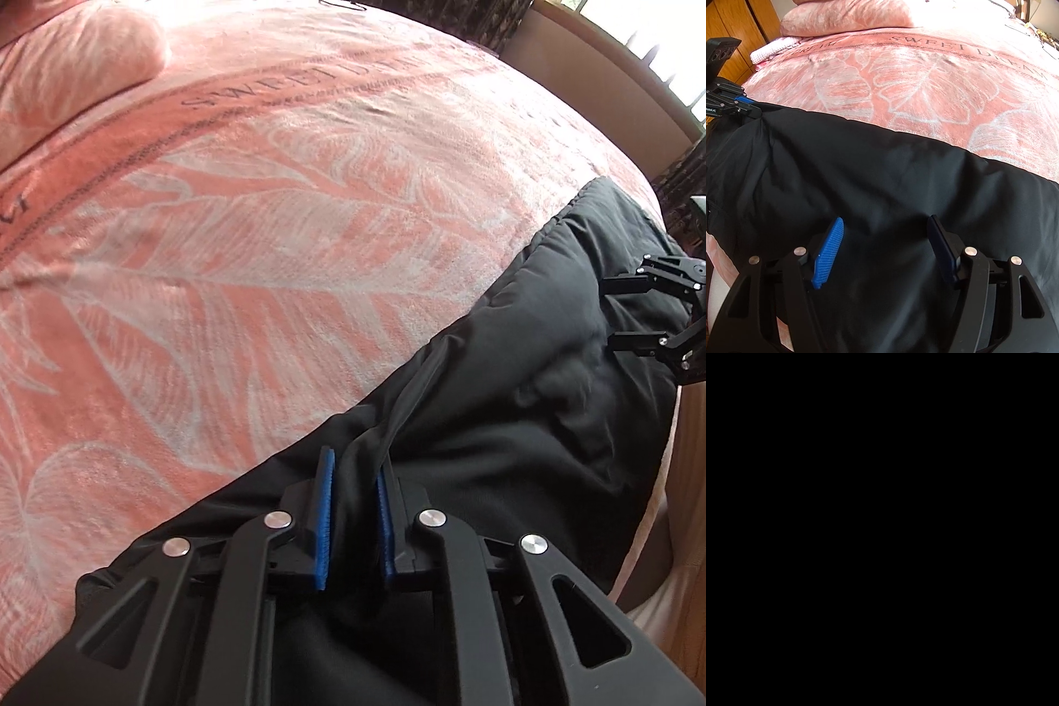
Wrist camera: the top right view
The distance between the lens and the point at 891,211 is 118 mm.
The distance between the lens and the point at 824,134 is 145 mm.
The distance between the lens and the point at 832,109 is 207 mm.
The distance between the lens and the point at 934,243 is 94 mm.
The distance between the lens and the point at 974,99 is 181 mm.
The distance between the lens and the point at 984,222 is 99 mm.
